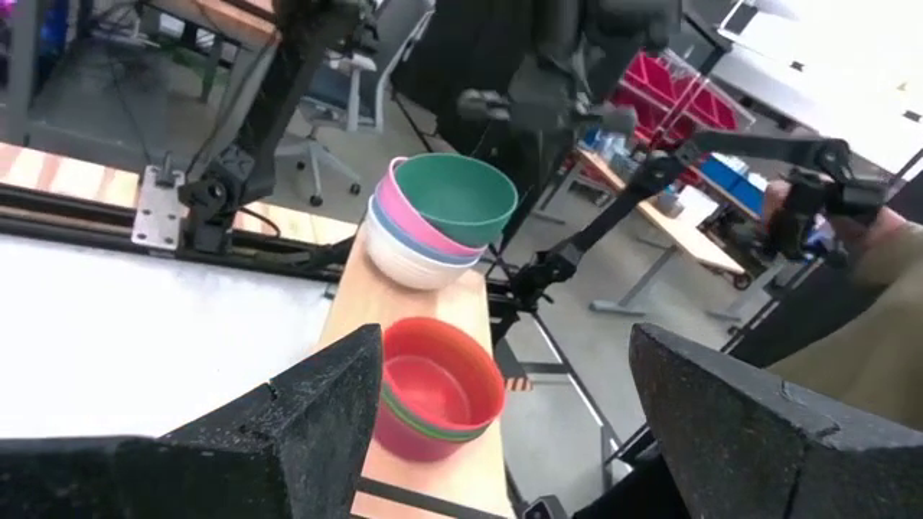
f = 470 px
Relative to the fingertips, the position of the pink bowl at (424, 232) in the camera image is higher.
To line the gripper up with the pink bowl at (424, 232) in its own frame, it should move 0.057 m to the left and 0.087 m down.
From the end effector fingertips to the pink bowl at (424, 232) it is 0.410 m.
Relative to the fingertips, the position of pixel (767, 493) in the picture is lower.
